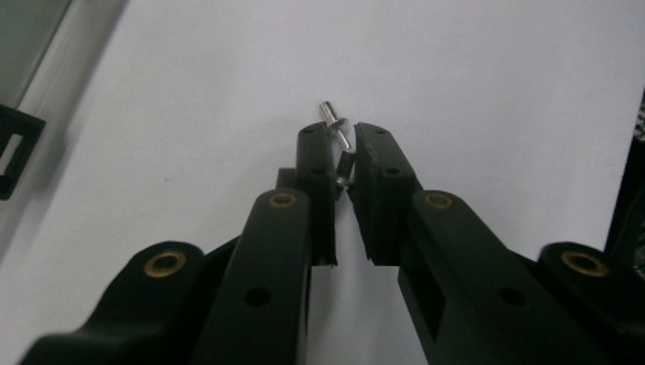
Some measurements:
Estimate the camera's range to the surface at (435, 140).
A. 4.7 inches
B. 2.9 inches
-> A
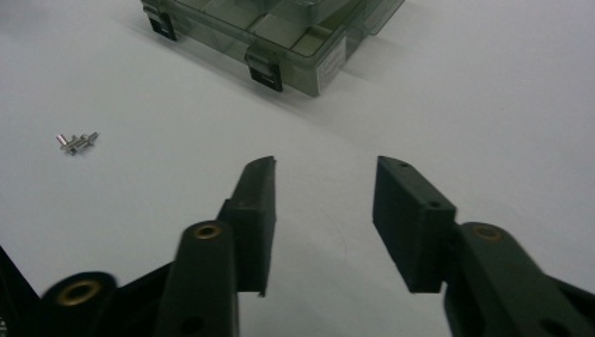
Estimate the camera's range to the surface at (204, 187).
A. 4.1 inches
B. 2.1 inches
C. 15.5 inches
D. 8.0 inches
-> D
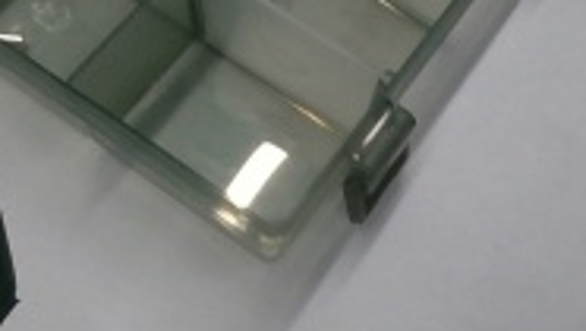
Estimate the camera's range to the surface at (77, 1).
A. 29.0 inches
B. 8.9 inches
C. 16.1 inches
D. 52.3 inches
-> B
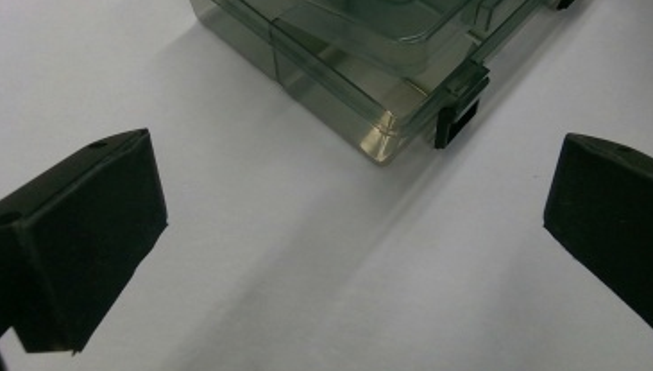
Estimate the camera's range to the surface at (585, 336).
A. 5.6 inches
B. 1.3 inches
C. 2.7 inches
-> A
